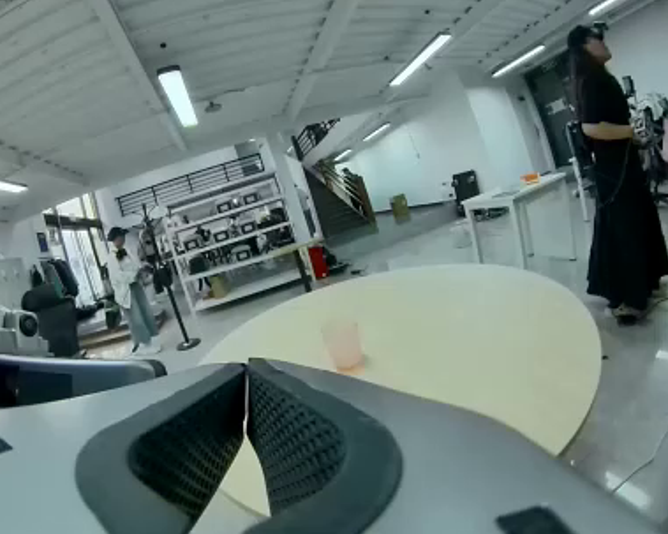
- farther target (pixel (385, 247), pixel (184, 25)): pixel (385, 247)
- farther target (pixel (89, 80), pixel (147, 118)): pixel (147, 118)
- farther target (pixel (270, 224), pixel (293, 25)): pixel (270, 224)
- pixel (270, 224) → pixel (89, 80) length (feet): 10.4
